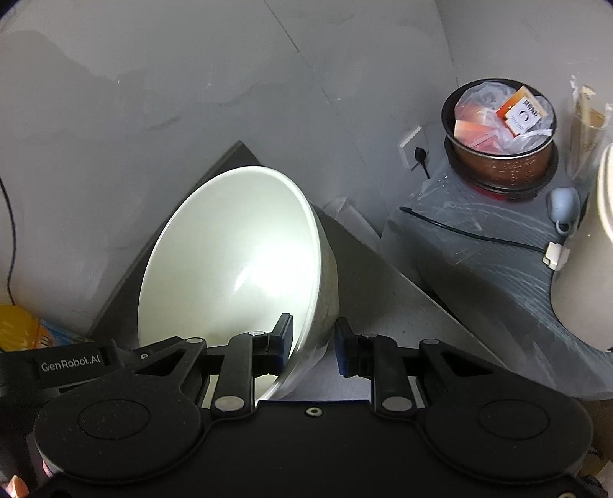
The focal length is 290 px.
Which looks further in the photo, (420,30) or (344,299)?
(420,30)

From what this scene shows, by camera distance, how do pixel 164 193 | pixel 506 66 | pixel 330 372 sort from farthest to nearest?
1. pixel 506 66
2. pixel 164 193
3. pixel 330 372

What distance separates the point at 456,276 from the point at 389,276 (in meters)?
0.274

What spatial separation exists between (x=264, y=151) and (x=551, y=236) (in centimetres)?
50.4

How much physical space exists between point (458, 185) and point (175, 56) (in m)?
0.526

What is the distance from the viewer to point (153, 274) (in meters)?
0.168

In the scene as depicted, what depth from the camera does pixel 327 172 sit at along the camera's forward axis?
1.706 feet

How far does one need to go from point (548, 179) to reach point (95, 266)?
0.784m

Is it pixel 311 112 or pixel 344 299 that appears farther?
pixel 311 112

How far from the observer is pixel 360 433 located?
48mm

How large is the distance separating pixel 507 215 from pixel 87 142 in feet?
2.182

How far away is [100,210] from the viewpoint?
318 mm

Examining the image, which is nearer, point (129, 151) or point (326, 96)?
point (129, 151)

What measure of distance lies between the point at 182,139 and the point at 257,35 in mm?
183

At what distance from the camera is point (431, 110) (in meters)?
0.580

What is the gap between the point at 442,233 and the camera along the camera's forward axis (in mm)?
472

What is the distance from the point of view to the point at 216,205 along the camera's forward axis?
174mm

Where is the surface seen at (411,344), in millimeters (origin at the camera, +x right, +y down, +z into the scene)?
(75, 70, 204)

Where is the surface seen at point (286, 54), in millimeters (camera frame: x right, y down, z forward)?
(-42, -295, 346)

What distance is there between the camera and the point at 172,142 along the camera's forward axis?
0.334 meters

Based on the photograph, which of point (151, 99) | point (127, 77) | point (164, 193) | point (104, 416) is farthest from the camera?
point (164, 193)

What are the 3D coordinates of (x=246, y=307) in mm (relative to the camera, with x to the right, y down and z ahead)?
(-47, 38, 192)

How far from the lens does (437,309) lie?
0.206 meters
